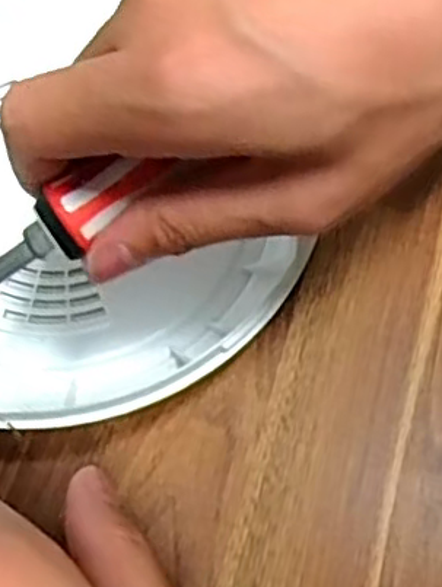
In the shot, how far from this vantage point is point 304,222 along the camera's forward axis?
0.216 m

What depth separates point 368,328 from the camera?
32.0cm

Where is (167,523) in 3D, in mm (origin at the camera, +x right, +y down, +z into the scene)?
(-18, 77, 294)

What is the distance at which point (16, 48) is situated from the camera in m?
0.354

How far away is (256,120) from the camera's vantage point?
0.192m

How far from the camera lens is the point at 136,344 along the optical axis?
312mm

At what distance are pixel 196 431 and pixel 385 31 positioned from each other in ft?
0.540

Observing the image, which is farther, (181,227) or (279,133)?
(181,227)

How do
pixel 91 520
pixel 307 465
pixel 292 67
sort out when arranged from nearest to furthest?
pixel 292 67 → pixel 91 520 → pixel 307 465

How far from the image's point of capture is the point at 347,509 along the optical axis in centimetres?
29.5

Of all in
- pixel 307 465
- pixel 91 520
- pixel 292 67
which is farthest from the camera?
pixel 307 465

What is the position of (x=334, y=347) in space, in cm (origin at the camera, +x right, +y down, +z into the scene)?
(4.2, 1.9, 31.7)

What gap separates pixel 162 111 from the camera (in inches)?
7.49

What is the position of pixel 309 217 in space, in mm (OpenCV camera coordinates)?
(22, -19, 215)

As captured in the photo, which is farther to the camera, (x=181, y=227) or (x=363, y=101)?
(x=181, y=227)

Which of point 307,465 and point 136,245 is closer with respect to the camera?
point 136,245

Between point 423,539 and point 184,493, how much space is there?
3.15 inches

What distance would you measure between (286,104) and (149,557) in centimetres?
11.4

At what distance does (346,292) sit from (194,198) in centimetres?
12.0

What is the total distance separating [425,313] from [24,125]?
175mm

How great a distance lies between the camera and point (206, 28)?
0.188m

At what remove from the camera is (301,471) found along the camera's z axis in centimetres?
30.0

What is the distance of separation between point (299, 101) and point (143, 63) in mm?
36
